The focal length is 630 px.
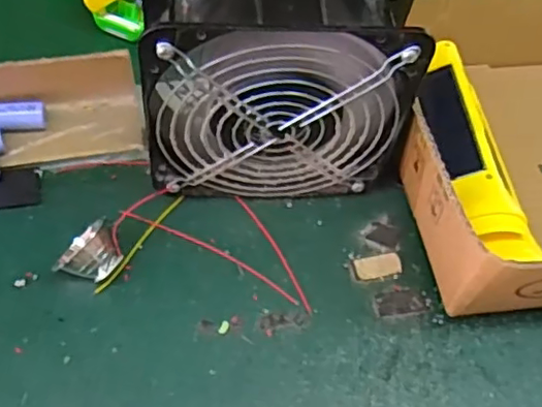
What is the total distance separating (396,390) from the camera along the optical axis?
37.0 cm

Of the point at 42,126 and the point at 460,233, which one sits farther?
the point at 42,126

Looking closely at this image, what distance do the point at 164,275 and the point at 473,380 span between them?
0.197 meters

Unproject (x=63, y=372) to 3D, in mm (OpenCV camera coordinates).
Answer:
(-118, 96, 356)

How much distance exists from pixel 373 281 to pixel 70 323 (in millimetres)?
188

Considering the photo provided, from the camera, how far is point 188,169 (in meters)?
0.390

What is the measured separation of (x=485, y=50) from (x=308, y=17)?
235mm

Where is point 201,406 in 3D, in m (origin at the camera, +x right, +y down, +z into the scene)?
(-0.039, 0.115, 0.354)

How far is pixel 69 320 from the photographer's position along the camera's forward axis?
1.221ft

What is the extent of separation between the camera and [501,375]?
0.380m

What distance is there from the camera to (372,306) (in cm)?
39.5

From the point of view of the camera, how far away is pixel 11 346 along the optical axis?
0.361 m

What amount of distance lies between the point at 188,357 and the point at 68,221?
4.74 inches

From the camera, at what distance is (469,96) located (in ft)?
1.431

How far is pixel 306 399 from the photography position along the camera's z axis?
363mm

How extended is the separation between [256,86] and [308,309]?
0.471 ft

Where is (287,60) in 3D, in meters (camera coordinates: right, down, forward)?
(0.008, -0.073, 0.321)

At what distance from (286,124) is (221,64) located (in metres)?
0.059

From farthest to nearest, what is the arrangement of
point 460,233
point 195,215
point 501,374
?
point 195,215 > point 501,374 > point 460,233

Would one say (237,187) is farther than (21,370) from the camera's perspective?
Yes

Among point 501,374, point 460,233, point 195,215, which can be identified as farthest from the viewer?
point 195,215

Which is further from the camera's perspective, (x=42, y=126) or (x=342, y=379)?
(x=42, y=126)

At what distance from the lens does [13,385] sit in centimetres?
35.0
